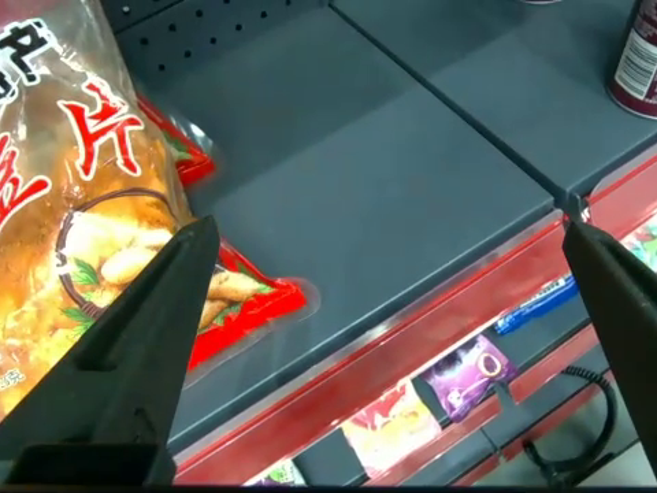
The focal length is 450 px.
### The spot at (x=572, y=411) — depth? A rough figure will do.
36 inches from the camera.

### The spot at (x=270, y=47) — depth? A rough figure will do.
15 inches from the camera.

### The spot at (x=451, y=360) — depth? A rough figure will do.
23 inches from the camera.

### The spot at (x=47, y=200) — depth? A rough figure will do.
9 inches from the camera.

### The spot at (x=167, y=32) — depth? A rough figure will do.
15 inches from the camera.

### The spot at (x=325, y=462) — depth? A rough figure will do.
23 inches from the camera.

